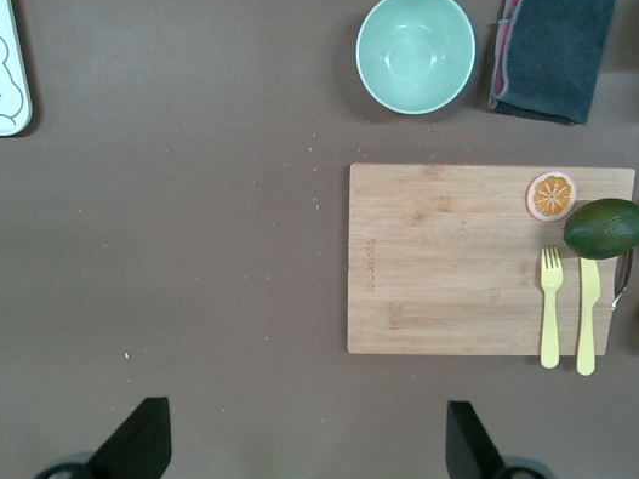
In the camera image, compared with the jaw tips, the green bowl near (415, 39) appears higher.
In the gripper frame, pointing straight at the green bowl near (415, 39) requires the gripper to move up.
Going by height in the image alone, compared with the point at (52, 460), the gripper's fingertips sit higher.
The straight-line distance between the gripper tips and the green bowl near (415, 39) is 44.4 cm.
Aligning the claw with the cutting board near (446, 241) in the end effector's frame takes 13.6 cm to the right and 1.3 cm up.
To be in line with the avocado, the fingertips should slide 29.1 cm to the right.
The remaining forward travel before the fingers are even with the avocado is 33.3 cm.
